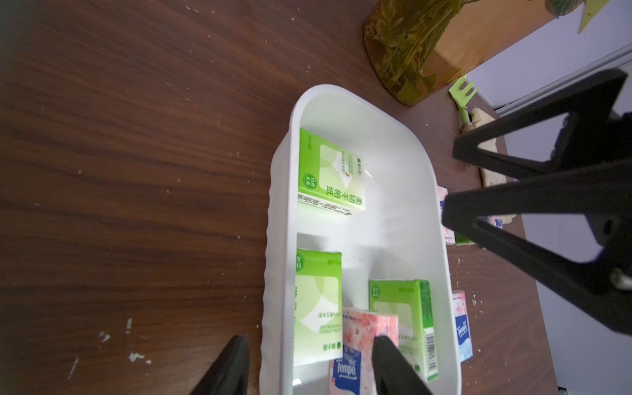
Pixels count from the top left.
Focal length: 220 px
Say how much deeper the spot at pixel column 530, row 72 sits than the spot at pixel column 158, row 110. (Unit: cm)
40.9 cm
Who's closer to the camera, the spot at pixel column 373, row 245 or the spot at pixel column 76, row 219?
The spot at pixel column 76, row 219
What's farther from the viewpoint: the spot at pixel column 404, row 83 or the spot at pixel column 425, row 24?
The spot at pixel column 404, row 83
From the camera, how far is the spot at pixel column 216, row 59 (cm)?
18.6 cm
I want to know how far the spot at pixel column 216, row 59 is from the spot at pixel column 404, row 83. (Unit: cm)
25.7 cm
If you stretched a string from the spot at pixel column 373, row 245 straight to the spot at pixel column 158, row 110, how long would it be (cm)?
22.1 cm
